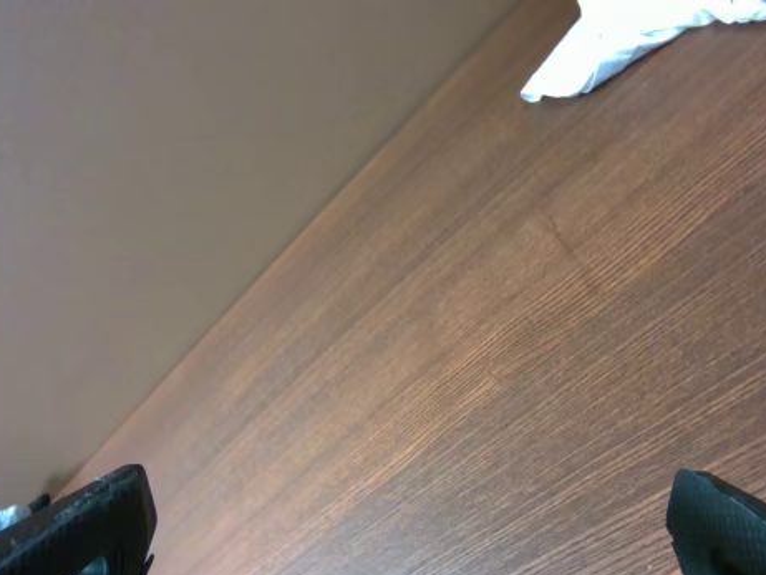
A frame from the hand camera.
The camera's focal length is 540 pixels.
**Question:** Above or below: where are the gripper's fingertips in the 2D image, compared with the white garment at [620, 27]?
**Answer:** below

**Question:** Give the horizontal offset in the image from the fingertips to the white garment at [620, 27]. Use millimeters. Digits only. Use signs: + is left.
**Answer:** -136

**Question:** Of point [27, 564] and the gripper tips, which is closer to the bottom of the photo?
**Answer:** point [27, 564]

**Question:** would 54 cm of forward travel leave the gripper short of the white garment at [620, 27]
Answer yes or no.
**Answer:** no

